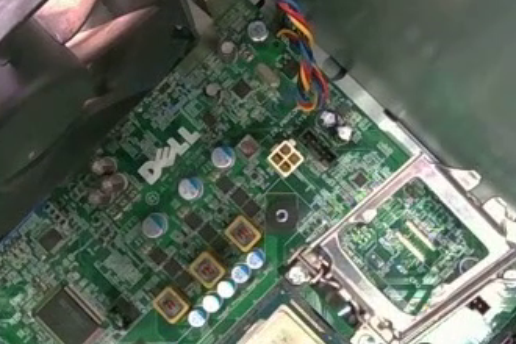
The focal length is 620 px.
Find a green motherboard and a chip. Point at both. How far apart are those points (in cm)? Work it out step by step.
Green motherboard: pixel (136, 304), depth ≈ 23.2 cm
Chip: pixel (68, 315), depth ≈ 23.0 cm
Offset across the image ≈ 2.6 cm
Depth offset = 23.2 − 23.0 = 0.2 cm
Distance = √(offset across the image² + depth offset²) = √(2.6² + 0.2²) = 2.6 cm
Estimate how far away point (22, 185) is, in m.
0.18
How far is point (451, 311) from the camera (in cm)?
21.5
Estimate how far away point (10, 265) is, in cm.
23.3
